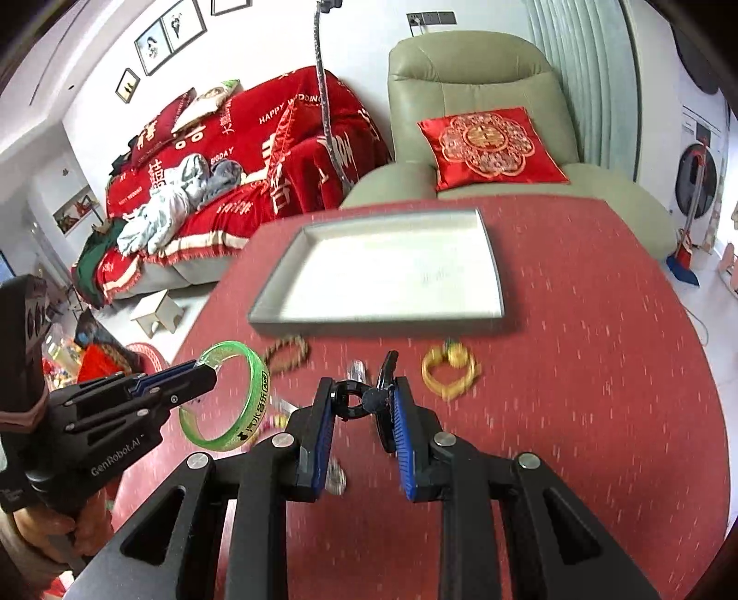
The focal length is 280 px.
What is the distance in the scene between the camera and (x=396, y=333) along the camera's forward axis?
29.6cm

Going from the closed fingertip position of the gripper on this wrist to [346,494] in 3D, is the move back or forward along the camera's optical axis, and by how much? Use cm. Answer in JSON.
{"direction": "forward", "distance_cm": 7.6}

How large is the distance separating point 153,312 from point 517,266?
1.67 metres

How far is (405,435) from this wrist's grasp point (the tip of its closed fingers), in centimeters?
5.2

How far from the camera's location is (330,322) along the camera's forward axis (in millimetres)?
299

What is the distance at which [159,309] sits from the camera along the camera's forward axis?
131.7cm

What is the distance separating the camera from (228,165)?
1291 mm

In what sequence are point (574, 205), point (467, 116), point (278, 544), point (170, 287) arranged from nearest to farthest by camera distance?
point (278, 544)
point (574, 205)
point (467, 116)
point (170, 287)

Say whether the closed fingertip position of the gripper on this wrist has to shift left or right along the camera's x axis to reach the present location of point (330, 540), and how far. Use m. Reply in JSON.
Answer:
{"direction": "left", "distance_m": 0.026}

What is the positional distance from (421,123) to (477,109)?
237 millimetres

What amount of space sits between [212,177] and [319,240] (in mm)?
1286

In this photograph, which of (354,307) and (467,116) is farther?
(467,116)

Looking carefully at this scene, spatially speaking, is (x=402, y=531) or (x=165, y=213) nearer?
(x=402, y=531)

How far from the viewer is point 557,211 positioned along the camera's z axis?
1.284ft

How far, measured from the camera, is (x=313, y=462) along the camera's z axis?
6.9cm

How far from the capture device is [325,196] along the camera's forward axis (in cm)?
83.7

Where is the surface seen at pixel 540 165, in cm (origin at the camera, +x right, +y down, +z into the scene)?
(53.3, -44.3, 63.2)

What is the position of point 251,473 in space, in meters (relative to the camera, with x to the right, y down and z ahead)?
(-0.027, 0.039, 0.059)

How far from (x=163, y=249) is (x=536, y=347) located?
1538 mm

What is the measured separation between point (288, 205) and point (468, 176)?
0.57 m

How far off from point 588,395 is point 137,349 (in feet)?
3.76

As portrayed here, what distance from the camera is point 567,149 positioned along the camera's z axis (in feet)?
2.49

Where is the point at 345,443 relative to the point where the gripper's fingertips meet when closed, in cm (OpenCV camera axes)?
(-1.5, 7.9, 10.9)

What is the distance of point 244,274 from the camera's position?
483mm

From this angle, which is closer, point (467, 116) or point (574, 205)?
point (574, 205)

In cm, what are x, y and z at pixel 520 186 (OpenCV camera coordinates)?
(44.3, -35.9, 64.0)

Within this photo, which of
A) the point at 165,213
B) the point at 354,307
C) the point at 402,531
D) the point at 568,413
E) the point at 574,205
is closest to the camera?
the point at 402,531
